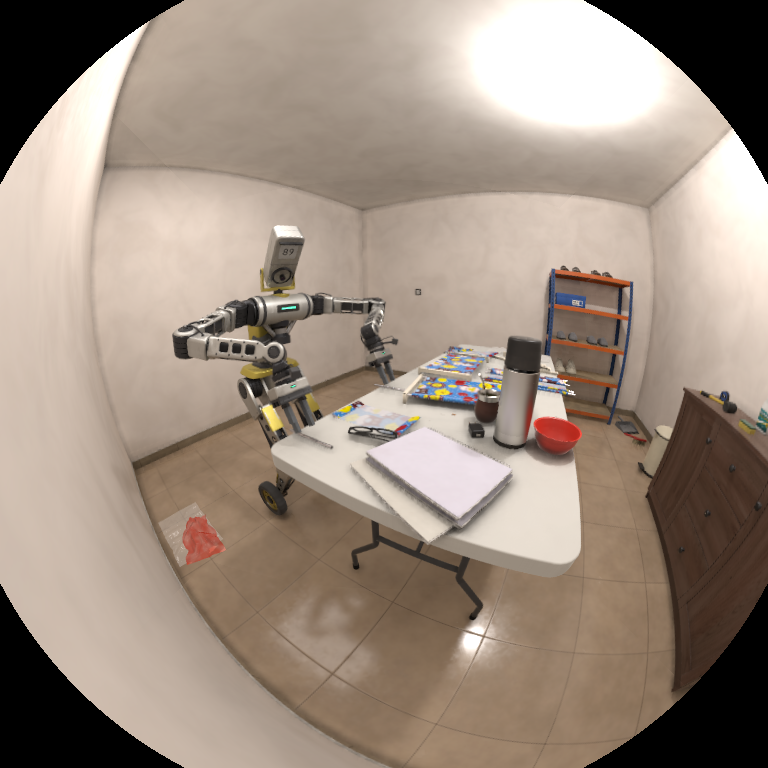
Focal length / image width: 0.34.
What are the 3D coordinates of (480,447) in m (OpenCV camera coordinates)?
(0.247, 0.163, 0.624)

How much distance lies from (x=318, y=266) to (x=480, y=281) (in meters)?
1.956

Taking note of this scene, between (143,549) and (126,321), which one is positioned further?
(126,321)

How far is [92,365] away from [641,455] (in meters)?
4.062

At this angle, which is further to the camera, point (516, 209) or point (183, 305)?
point (516, 209)

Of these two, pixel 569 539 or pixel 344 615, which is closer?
pixel 569 539

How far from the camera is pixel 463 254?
2.793m

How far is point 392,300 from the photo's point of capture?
349.6 cm

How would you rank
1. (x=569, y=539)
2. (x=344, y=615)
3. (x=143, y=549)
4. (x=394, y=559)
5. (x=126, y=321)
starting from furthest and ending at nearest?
1. (x=126, y=321)
2. (x=394, y=559)
3. (x=344, y=615)
4. (x=143, y=549)
5. (x=569, y=539)

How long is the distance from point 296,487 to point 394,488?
1261 mm

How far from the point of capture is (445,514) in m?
0.395

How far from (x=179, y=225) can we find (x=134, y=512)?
2.110m

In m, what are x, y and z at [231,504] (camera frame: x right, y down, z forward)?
(-0.933, 0.737, 1.289)

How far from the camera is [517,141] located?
121.5 cm

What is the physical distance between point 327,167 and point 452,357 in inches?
86.96

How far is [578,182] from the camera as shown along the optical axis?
60.06 inches

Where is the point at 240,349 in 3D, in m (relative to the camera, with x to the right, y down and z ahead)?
(-0.380, -0.091, 0.615)

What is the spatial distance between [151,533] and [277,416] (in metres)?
0.974

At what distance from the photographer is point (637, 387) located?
79.69 inches

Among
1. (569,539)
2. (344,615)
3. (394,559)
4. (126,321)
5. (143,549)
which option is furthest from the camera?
(126,321)

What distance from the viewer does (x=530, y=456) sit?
56.4cm

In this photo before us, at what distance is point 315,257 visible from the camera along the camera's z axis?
280.7 centimetres

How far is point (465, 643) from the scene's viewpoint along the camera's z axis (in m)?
0.584
